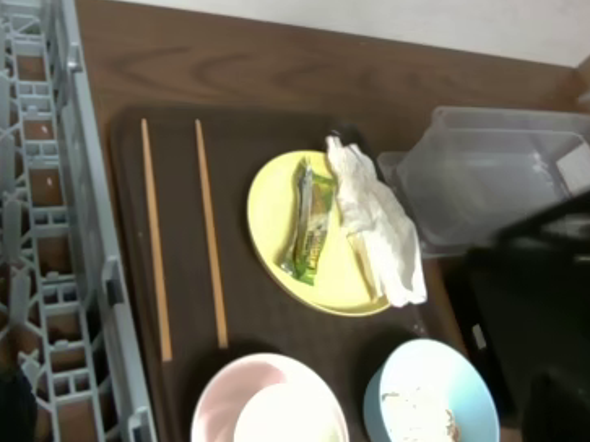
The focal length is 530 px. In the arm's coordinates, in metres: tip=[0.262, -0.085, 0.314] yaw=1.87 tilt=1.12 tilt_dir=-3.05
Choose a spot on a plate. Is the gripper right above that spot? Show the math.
Plate: pixel (337, 294)
Going straight down, the gripper lands: below the picture
Offset right in the picture ≈ 0.206 m
Offset up in the picture ≈ 0.200 m
Picture right, in the arm's axes = (cos(yaw), sin(yaw)) = (cos(1.87), sin(1.87)) = (-0.295, 0.956)
Picture up, in the arm's axes = (-sin(yaw), cos(yaw)) = (-0.956, -0.295)
Move = offset right × picture right + offset up × picture up = 0.206 × (-0.295, 0.956) + 0.200 × (-0.956, -0.295) = (-0.252, 0.138) m
Goal = tip + move = (0.262, -0.085) + (-0.252, 0.138) = (0.010, 0.053) m
Distance to move = √((-0.252)² + 0.138²) = 0.287 m
Lined up (within 0.02 m)? 0.287 ≥ 0.02, so no
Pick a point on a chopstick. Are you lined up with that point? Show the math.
Chopstick: pixel (203, 161)
Going straight down, the gripper lands: below the picture
Offset right in the picture ≈ 0.060 m
Offset up in the picture ≈ 0.312 m
Picture right, in the arm's axes = (cos(yaw), sin(yaw)) = (cos(1.87), sin(1.87)) = (-0.295, 0.956)
Picture up, in the arm's axes = (-sin(yaw), cos(yaw)) = (-0.956, -0.295)
Move = offset right × picture right + offset up × picture up = 0.060 × (-0.295, 0.956) + 0.312 × (-0.956, -0.295) = (-0.316, -0.035) m
Goal = tip + move = (0.262, -0.085) + (-0.316, -0.035) = (-0.054, -0.120) m
Distance to move = √((-0.316)² + (-0.035)²) = 0.318 m
Lined up (within 0.02 m)? 0.318 ≥ 0.02, so no
